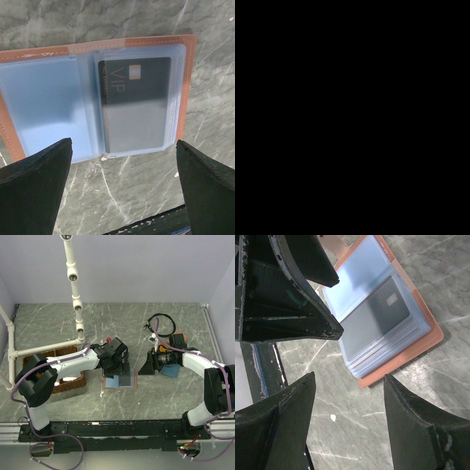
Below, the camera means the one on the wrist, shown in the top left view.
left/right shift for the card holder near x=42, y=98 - 5.8 centimetres to the left.
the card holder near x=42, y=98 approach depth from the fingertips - 2.5 centimetres.
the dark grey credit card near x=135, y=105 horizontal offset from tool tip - 0.9 centimetres to the right.
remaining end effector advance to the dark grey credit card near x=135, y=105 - 3.5 centimetres.
